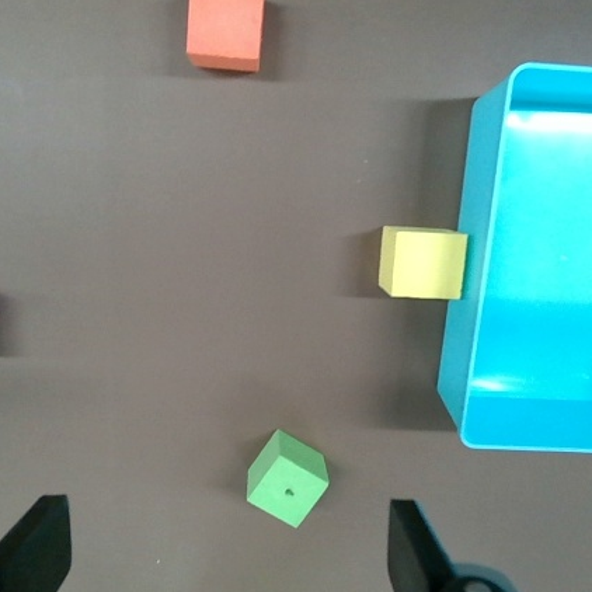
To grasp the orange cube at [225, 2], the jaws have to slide left.
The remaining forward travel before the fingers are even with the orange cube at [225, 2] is 30.6 cm.
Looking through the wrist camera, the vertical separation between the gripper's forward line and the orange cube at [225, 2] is 27.8 cm up.
